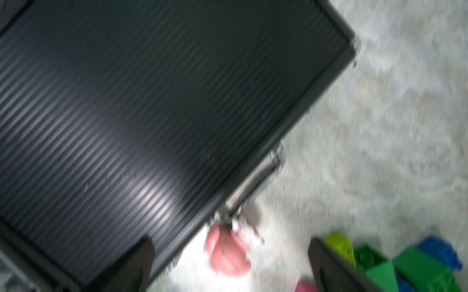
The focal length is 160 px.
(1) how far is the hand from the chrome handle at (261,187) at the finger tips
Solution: ~0.099 metres
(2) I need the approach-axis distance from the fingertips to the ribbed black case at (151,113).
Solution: ~0.064 metres
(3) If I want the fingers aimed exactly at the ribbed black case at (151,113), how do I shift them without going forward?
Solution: 0.062 metres to the left; 0.053 metres up
